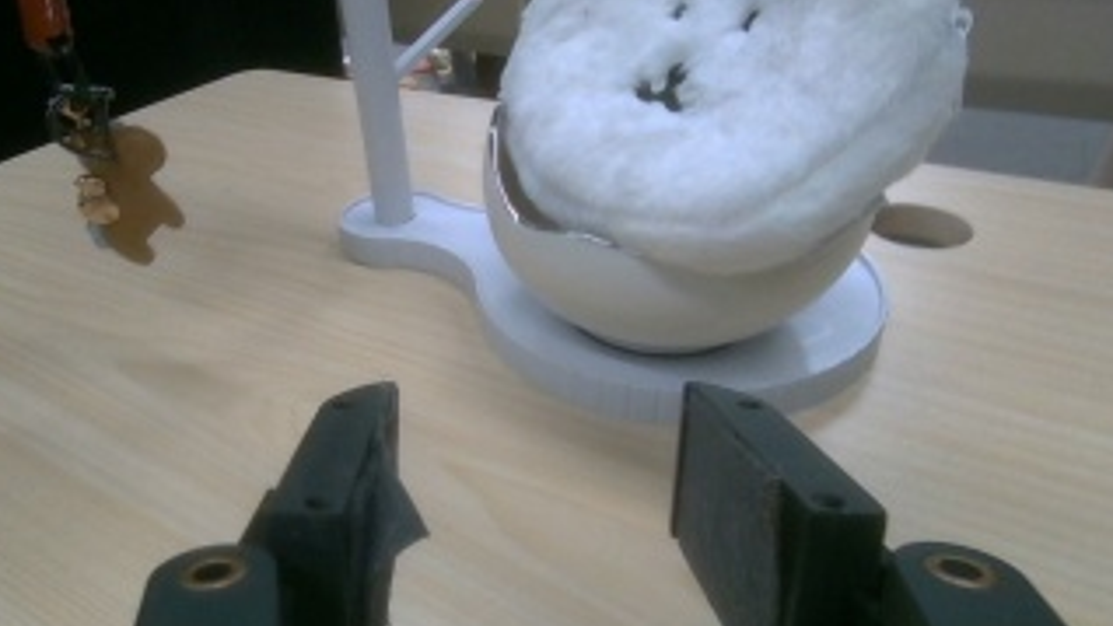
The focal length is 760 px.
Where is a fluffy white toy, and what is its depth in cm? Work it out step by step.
Pixel: (729, 99)
Opposite edges: (509, 122), (946, 122)
Apparent size = 946 − 509 = 437 px
True size ≈ 13.0 cm
Depth = focal length × true size / apparent size = 760 × 13.0 / 437 = 22.6 cm
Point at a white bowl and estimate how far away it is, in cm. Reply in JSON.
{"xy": [656, 309], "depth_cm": 23.9}
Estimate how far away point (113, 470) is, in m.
0.272
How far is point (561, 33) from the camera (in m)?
0.260
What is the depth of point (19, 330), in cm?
35.1
